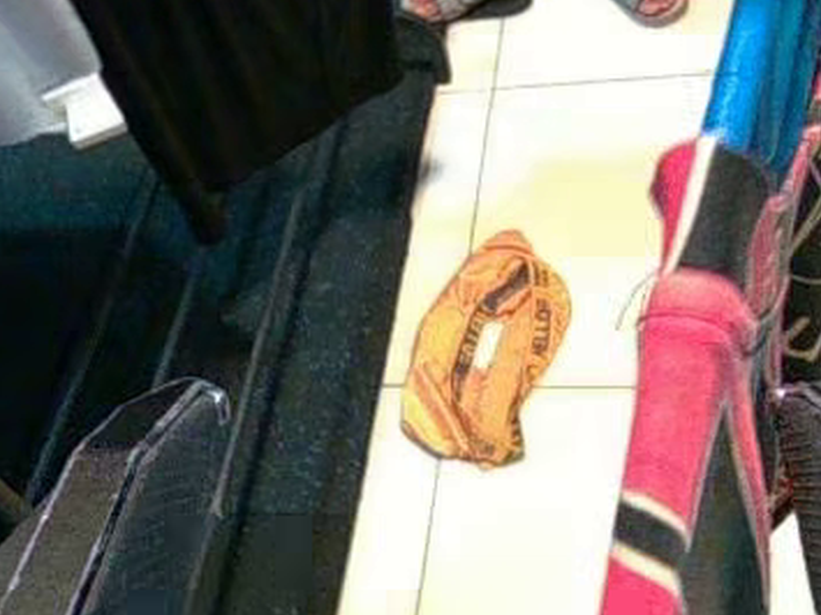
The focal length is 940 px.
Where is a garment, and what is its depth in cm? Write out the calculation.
Position in the image: (493, 334)
Opposite edges: (423, 324), (545, 367)
Apparent size = sqrt((545 - 423)^2 + (367 - 324)^2) = 129 px
True size ≈ 15.9 cm
Distance = focal length * true size / apparent size = 940 * 15.9 / 129 = 115.9 cm
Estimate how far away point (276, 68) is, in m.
1.002
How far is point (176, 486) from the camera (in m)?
0.093
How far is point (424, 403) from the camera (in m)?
1.094
